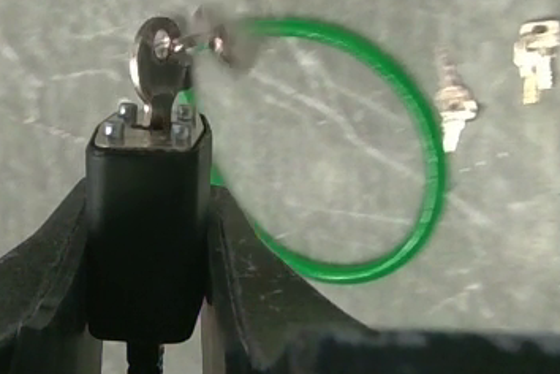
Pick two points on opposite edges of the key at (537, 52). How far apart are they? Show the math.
Physical size: about 4.9 cm
Opposite edges: (537, 21), (537, 102)
Size in the image = 102 - 21 = 81 px
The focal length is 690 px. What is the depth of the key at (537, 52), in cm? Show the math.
Depth = focal length * physical size / size in the image = 690 * 4.9 / 81 = 41.7 cm
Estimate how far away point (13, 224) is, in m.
0.73
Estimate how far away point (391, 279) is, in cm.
49.5
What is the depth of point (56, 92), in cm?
66.1
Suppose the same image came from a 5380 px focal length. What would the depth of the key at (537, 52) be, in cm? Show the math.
Depth = focal length * physical size / size in the image = 5380 * 4.9 / 81 = 325.5 cm
